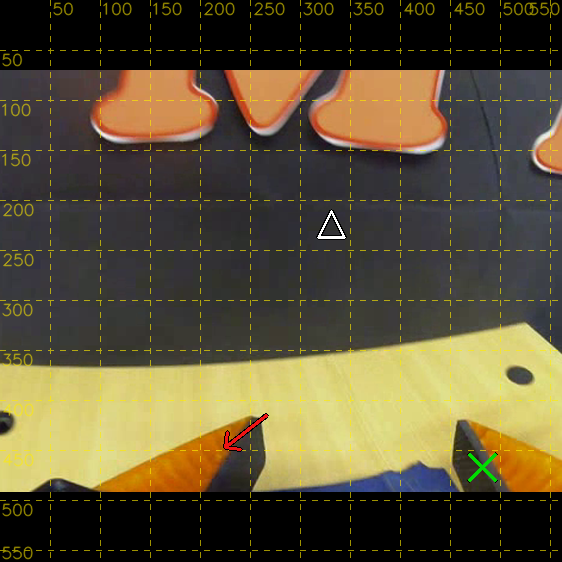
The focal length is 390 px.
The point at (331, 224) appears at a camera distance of 31.3 cm.
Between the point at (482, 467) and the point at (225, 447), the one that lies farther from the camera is the point at (225, 447).
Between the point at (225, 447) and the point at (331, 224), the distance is 23.7 cm.
